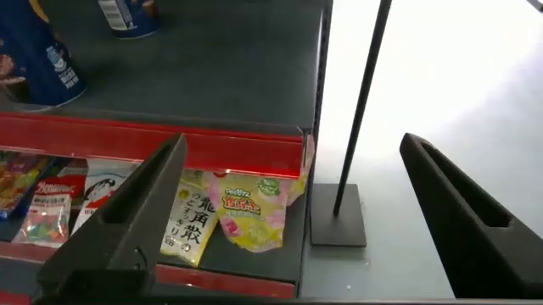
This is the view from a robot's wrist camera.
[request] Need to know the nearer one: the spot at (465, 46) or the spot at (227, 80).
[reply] the spot at (227, 80)
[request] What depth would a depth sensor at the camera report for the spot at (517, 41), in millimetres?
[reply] 1685 millimeters
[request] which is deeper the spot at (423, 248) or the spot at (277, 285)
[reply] the spot at (423, 248)
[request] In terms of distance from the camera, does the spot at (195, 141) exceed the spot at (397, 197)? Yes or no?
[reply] no
